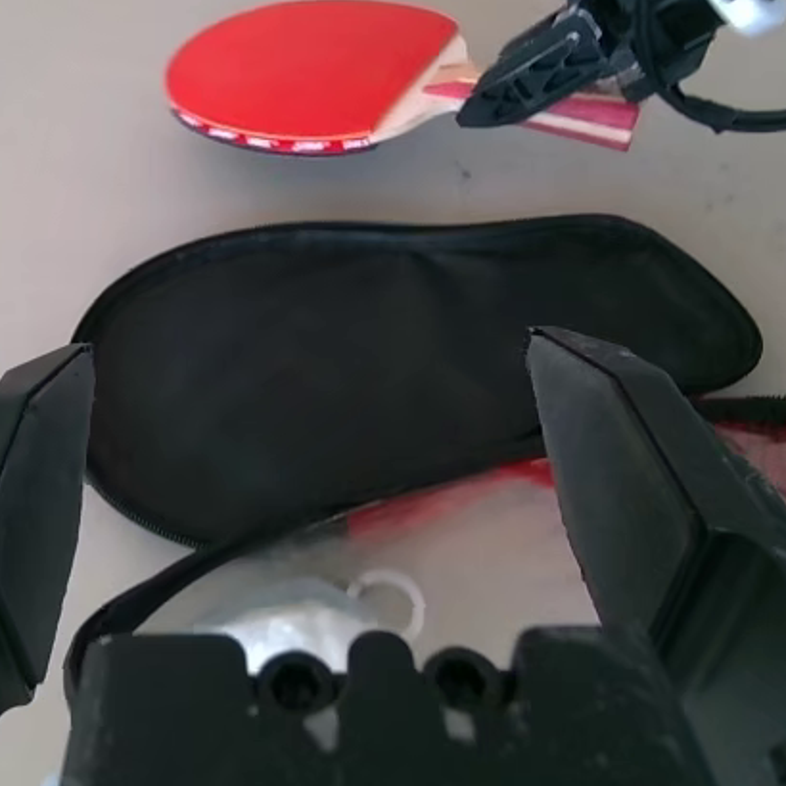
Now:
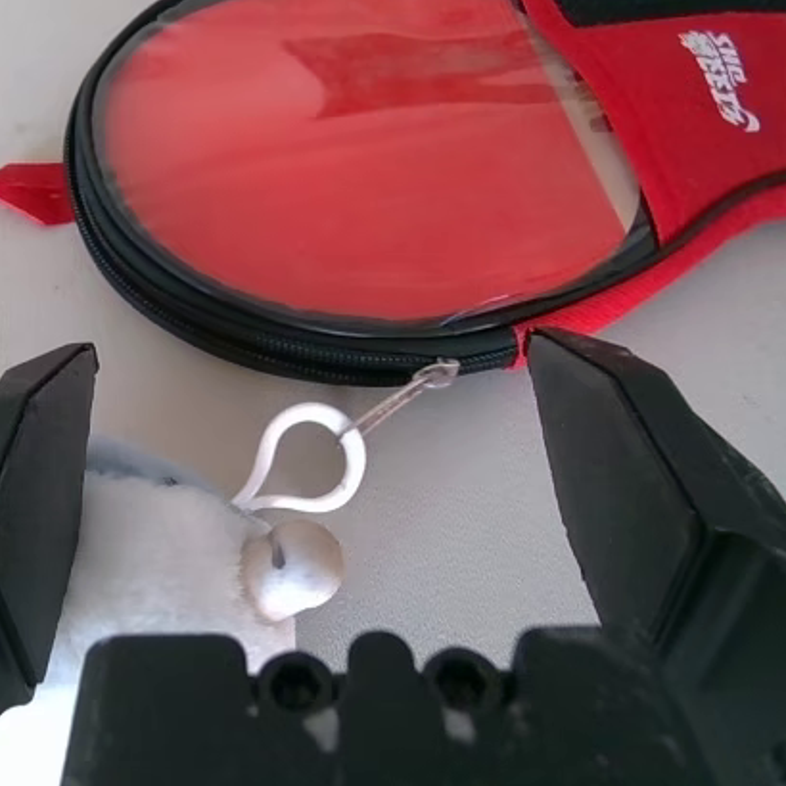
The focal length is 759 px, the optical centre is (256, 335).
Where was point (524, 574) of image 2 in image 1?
hidden
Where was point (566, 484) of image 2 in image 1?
on the gripper
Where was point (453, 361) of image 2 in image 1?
hidden
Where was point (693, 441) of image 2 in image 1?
on the gripper
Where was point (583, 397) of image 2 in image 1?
on the gripper
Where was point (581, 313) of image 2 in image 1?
hidden
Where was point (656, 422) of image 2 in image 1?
on the gripper
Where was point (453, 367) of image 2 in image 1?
hidden
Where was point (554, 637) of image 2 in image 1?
on the gripper
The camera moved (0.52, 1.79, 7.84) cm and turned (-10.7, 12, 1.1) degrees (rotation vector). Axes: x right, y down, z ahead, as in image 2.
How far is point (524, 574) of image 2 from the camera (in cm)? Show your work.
Same point in image 1: hidden, so can't triangulate
Estimated depth ≈ 17.1 cm
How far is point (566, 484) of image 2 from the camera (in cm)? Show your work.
Same point in image 1: it moves with the camera, so can't triangulate
Estimated depth ≈ 10.4 cm
